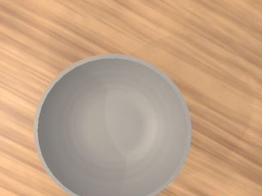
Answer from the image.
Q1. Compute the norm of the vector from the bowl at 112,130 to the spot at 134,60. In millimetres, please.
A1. 64 millimeters

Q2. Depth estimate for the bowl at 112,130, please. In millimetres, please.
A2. 215 millimeters

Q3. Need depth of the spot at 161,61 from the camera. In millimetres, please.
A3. 215 millimeters

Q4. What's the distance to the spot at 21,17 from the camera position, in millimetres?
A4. 207 millimeters

